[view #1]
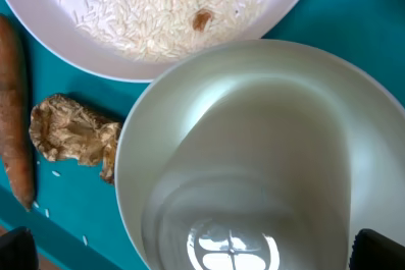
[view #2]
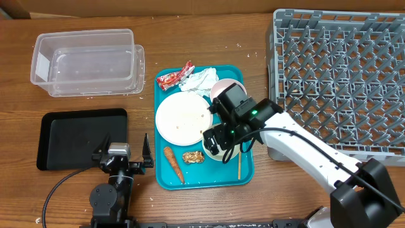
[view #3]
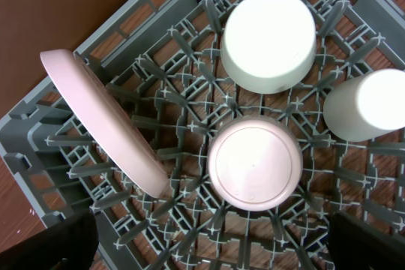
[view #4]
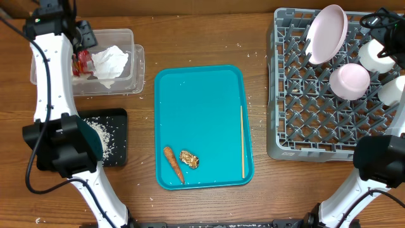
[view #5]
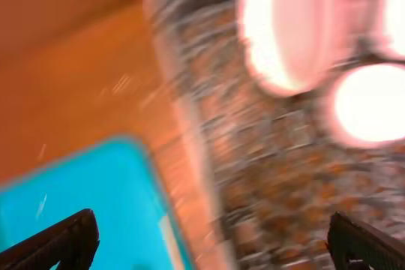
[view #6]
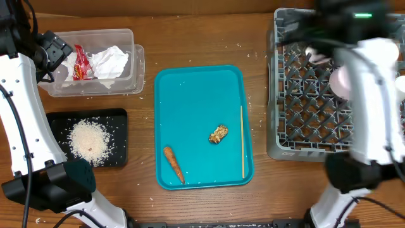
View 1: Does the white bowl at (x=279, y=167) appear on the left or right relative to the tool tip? right
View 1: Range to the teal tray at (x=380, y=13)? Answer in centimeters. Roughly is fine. 14
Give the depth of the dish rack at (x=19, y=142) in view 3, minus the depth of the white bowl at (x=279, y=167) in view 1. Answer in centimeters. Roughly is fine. 25
